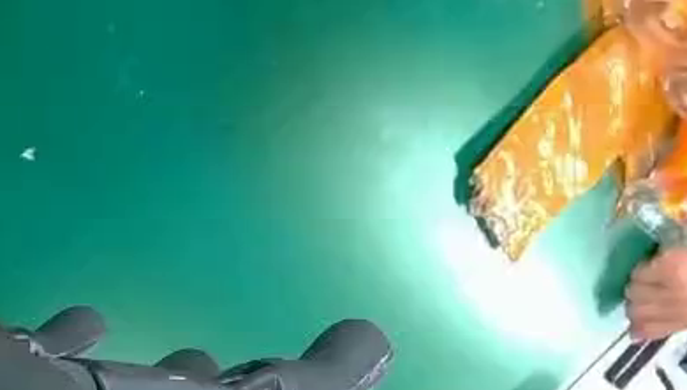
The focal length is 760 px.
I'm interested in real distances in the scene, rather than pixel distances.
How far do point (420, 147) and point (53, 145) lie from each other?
0.211 meters

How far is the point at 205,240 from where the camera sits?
1.106 ft

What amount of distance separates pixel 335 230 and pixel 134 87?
0.541ft

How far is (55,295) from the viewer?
29.3 cm

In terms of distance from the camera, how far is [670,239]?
59.9 centimetres

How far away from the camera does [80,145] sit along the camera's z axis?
262 millimetres

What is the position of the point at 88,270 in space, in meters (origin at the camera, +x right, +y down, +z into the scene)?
(-0.103, 0.031, 0.298)

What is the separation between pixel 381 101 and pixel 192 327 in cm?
14.1

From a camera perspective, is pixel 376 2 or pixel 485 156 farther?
pixel 485 156

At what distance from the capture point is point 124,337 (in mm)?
337

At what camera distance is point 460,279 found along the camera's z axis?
0.532m

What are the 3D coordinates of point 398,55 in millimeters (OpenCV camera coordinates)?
(24, -64, 358)

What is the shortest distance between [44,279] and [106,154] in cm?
5.8

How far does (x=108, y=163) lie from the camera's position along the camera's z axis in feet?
0.902

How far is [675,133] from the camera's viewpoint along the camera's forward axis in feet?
2.020

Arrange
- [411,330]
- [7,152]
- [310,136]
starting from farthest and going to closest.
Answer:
[411,330], [310,136], [7,152]

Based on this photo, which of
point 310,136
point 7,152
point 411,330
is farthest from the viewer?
point 411,330

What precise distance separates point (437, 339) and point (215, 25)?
349 mm

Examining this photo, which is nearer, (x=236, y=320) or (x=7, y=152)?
(x=7, y=152)

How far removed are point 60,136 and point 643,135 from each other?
443 mm

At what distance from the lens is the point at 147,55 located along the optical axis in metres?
0.261

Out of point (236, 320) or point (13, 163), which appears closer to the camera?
point (13, 163)

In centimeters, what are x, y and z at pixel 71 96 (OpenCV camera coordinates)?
(-9.3, -3.4, 24.8)
